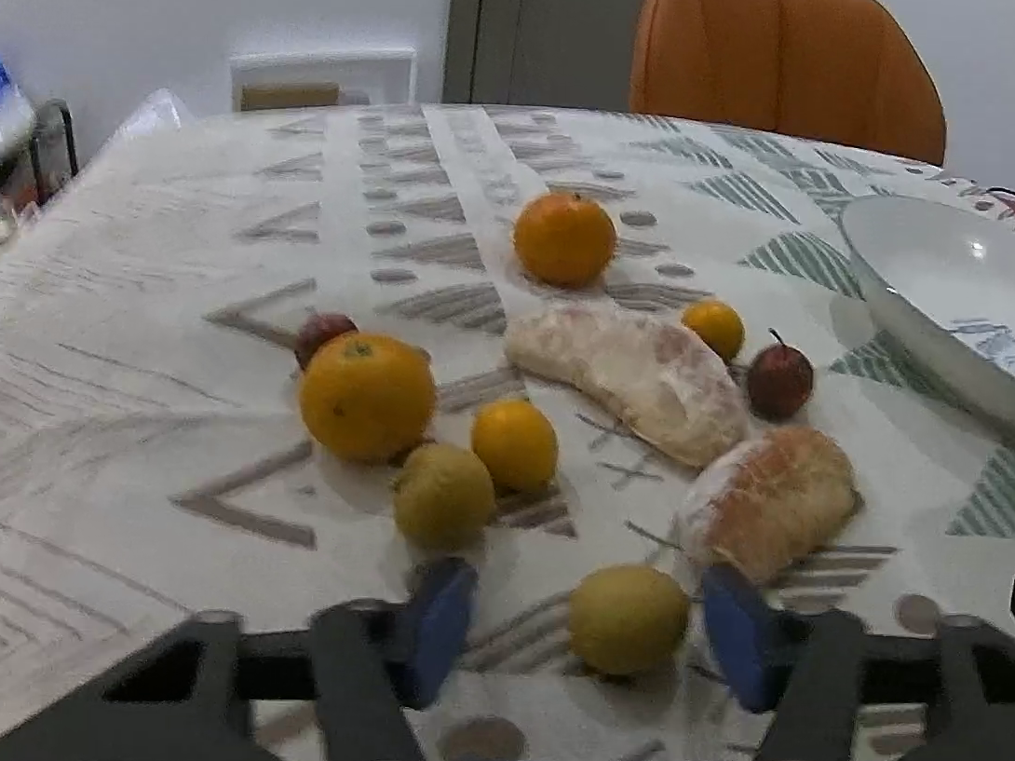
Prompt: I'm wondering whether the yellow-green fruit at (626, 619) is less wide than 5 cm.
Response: yes

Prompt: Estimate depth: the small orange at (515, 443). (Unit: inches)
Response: Estimated at 7.5 in.

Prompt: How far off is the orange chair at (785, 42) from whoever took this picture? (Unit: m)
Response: The camera is 0.774 m from the orange chair at (785, 42).

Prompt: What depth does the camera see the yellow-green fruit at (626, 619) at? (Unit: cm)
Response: Roughly 14.8 cm from the viewpoint.

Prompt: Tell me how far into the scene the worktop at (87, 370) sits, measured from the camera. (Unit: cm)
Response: That's 20.1 cm.

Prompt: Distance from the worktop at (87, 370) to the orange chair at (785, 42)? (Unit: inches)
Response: About 33.5 in, straight-line.

